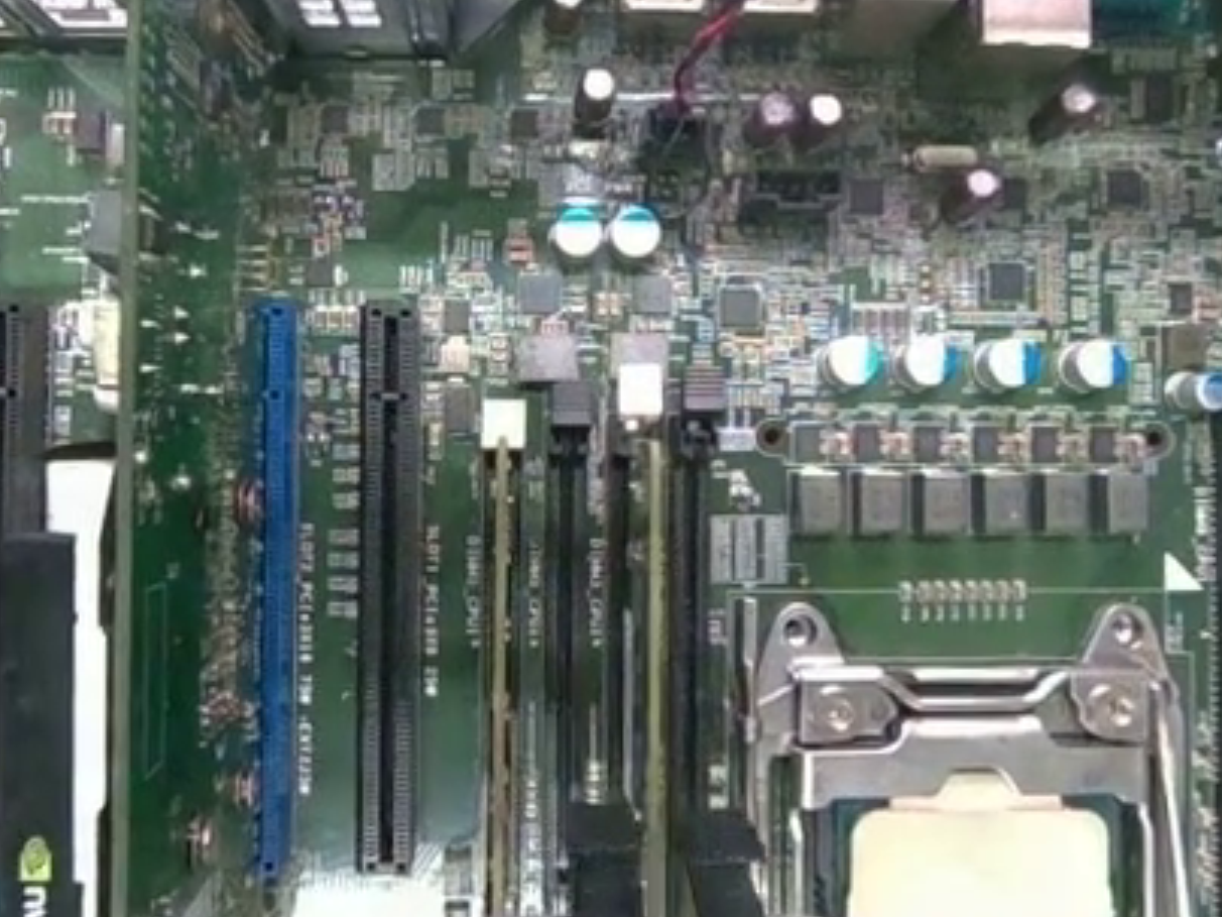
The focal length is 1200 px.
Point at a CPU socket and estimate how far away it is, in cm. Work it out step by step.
Pixel: (966, 821)
Opposite edges: (751, 806), (1184, 806)
Size in pixels = 1184 - 751 = 433 px
Physical size ≈ 7.3 cm
Distance = focal length · physical size / size in pixels = 1200 · 7.3 / 433 = 20.2 cm
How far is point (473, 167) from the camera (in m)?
0.20
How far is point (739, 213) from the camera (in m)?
0.20
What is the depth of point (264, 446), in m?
0.19
